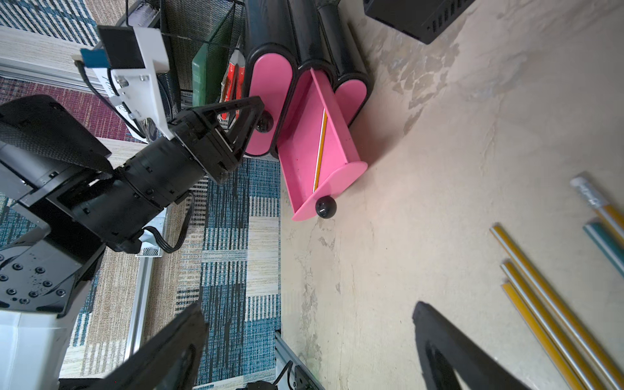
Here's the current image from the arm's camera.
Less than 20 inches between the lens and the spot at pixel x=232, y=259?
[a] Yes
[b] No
b
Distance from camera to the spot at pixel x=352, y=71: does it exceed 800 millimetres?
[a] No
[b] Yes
a
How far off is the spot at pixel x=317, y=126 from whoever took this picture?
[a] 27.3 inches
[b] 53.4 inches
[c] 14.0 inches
c
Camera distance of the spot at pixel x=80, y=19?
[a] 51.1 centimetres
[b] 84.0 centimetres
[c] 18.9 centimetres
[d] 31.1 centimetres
a
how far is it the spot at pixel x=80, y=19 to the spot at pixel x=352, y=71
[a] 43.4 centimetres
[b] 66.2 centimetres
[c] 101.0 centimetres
b
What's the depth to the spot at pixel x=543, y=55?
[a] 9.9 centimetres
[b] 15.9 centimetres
b
